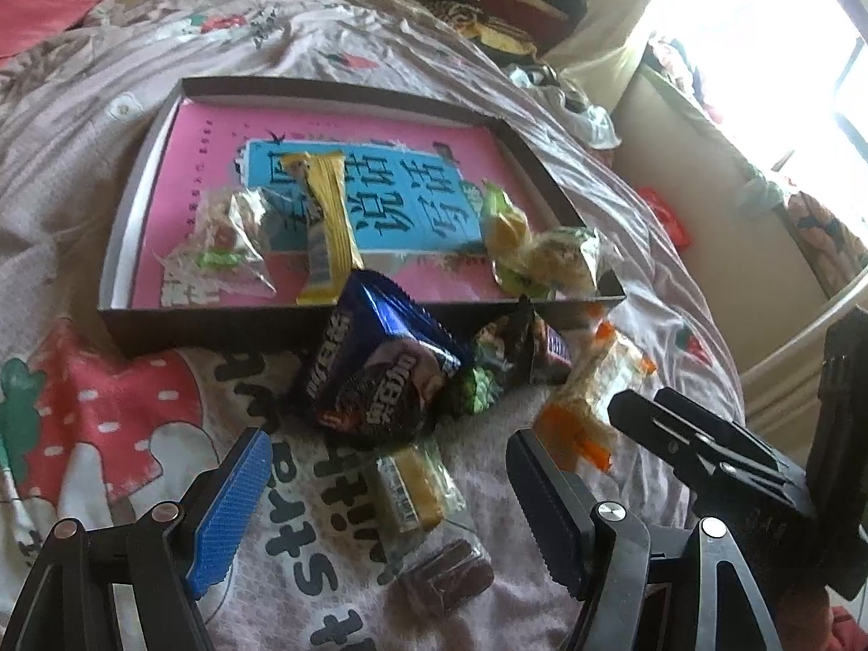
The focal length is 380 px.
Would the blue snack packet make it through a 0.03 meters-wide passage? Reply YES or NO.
NO
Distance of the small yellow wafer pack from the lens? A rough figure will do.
0.17 meters
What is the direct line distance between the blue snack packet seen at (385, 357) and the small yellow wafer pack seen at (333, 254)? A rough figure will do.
0.06 meters
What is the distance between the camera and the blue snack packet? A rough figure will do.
0.14 meters
